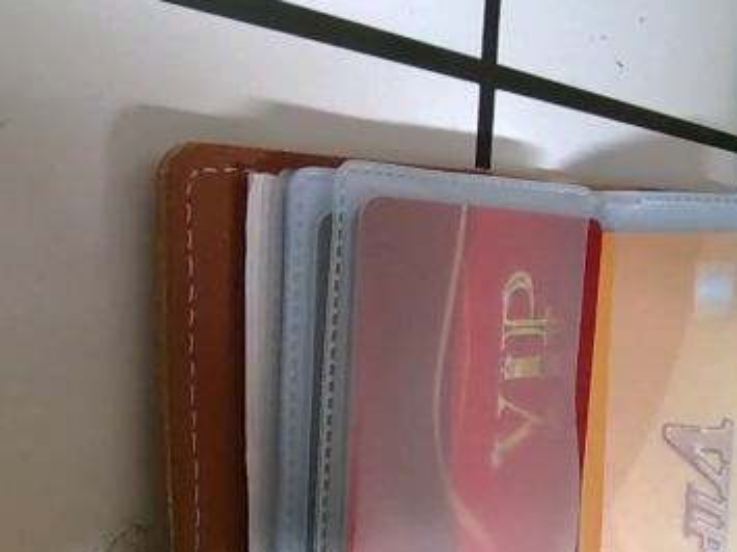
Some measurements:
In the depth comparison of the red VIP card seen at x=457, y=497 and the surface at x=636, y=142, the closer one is the red VIP card seen at x=457, y=497.
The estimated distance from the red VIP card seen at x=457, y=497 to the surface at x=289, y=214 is 4.9 centimetres.
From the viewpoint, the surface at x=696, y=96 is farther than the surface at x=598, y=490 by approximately 4.1 centimetres.
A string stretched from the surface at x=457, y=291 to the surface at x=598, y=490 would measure 5.4 centimetres.
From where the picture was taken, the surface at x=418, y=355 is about 11.1 centimetres away.
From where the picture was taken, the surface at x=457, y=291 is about 11.6 centimetres away.
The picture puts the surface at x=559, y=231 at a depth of 13.1 centimetres.
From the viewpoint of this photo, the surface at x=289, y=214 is 9.9 centimetres away.
